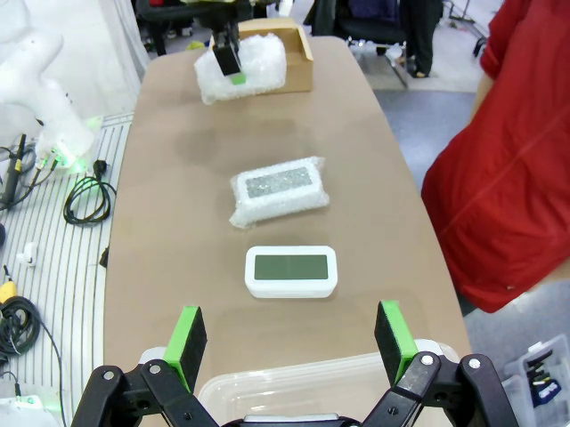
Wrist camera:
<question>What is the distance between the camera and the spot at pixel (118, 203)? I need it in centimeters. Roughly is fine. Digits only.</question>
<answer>59</answer>
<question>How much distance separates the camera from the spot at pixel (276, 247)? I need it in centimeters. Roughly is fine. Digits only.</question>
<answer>49</answer>
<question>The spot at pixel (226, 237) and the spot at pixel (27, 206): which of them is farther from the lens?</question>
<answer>spot at pixel (27, 206)</answer>
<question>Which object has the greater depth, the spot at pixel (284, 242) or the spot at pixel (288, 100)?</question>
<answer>spot at pixel (288, 100)</answer>
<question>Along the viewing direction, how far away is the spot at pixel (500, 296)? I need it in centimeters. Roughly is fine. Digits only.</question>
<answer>59</answer>
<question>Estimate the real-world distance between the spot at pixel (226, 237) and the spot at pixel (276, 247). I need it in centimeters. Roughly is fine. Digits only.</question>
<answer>11</answer>
